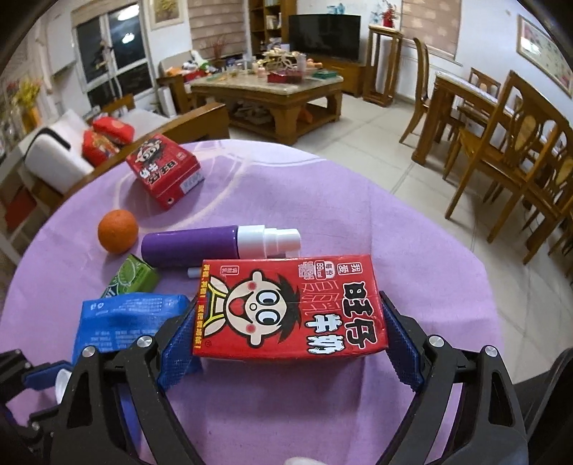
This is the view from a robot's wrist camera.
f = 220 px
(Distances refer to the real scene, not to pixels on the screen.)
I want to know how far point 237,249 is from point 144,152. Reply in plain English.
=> In the real scene, point 237,249 and point 144,152 are separated by 5.5 in, point to point.
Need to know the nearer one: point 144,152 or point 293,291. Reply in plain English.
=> Of point 293,291 and point 144,152, the one nearer the lens is point 293,291.
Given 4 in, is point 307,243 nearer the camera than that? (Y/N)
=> N
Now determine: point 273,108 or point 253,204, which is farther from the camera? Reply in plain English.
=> Comparing point 253,204 and point 273,108, the more distant object is point 273,108.
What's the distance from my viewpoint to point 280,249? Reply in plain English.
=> Point 280,249 is at a depth of 4.9 in.
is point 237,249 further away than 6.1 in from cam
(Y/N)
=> N
